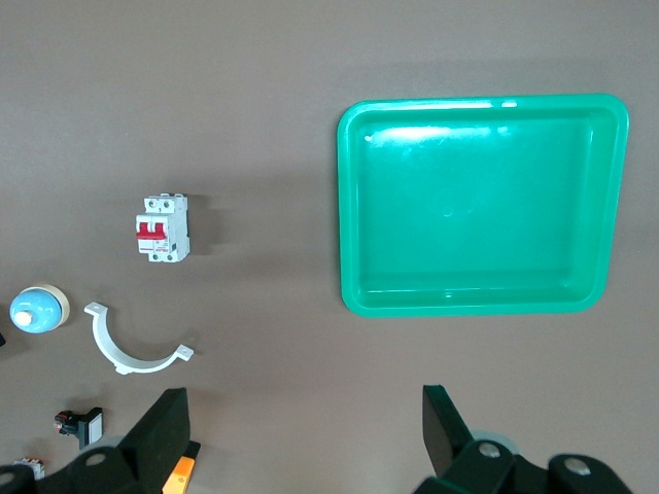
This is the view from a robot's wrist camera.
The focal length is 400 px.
Query: What is the true 3D distance from the surface at (228, 187) to the green tray near (355, 205)?
Result: 162 mm
Query: Judge whether the green tray near (355, 205) lies more than 800 mm away from the camera.
Result: no
Query: distance camera the surface at (596, 153)
Result: 474 mm
Query: Compute the depth difference, the surface at (366, 140) minus the surface at (168, 408).
Result: 352 mm
Query: How far back from the lens is the surface at (228, 187)?
Result: 501 mm
Query: What distance is the surface at (264, 55) from the camera at?
Result: 461 mm
